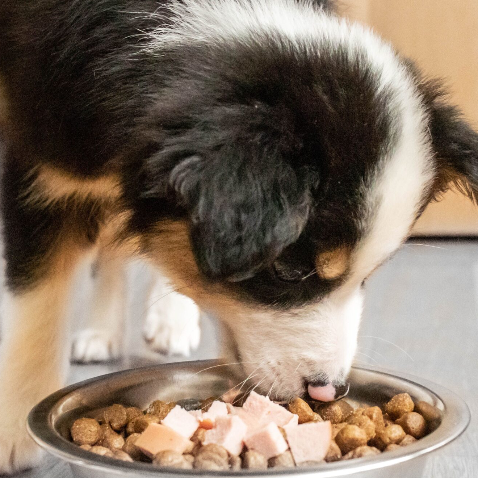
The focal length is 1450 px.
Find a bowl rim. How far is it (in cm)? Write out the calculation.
Location: (353, 466)
Edges: (30, 433), (464, 429)
Apparent span = √((464 − 30)² + (433 − 429)²) = 434 px
Physical span ≈ 16.7 cm
Distance = focal length × physical span / apparent span = 1450 × 16.7 / 434 = 55.8 cm
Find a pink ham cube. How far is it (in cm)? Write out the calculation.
Location: (162, 440)
Edges: (136, 440), (192, 443)
Apparent span = √((192 − 136)² + (443 − 440)²) = 56 px
Physical span ≈ 2.3 cm
Distance = focal length × physical span / apparent span = 1450 × 2.3 / 56 = 59.6 cm
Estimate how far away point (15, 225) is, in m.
0.735
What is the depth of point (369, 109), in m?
0.616
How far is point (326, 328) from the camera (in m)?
0.653
